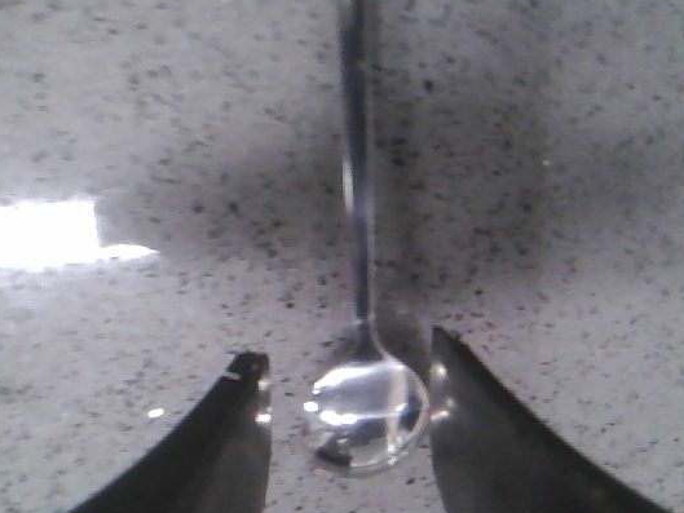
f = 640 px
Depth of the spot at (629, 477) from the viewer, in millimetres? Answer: Its depth is about 207 millimetres.
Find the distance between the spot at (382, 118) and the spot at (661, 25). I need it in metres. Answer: Somewhere around 0.079 metres.
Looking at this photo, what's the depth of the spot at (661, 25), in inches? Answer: Approximately 6.6 inches.
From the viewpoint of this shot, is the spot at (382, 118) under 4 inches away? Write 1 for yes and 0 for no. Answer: 0
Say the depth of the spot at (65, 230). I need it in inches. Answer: The spot at (65, 230) sits about 6.4 inches away.
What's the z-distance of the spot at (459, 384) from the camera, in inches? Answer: 3.8 inches from the camera.
